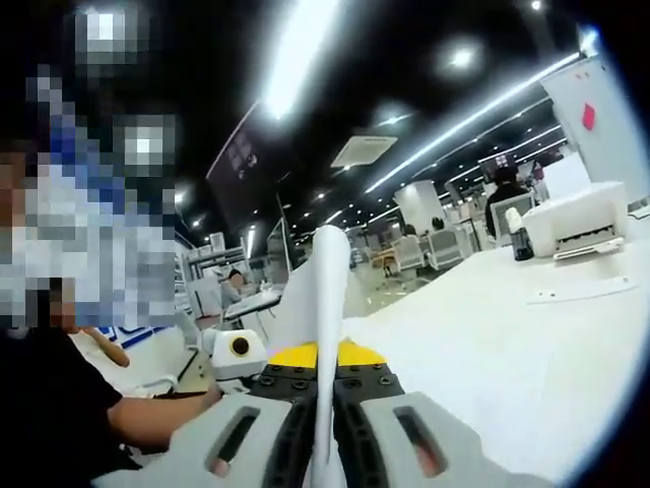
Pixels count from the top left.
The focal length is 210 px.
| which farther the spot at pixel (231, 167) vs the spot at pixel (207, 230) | The spot at pixel (207, 230) |
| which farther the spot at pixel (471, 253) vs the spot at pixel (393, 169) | The spot at pixel (393, 169) |
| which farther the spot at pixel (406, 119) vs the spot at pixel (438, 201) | The spot at pixel (438, 201) |
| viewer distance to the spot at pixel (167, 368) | 1.73 m |
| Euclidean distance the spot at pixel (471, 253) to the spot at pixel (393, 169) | 2.61 m |
